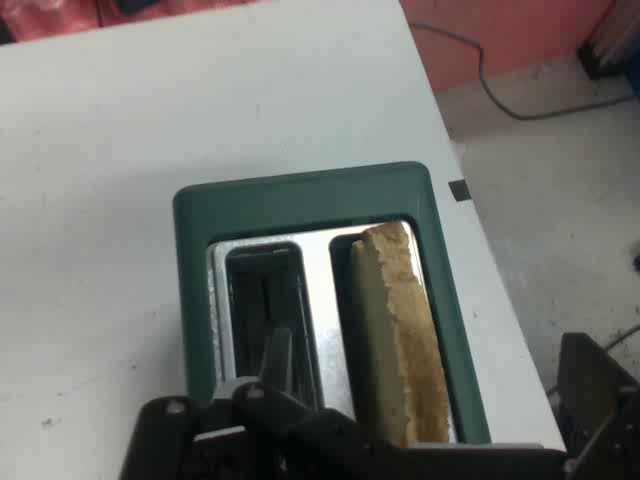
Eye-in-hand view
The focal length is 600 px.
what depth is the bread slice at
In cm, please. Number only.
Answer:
21.1
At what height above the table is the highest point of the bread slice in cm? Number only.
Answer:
21.4
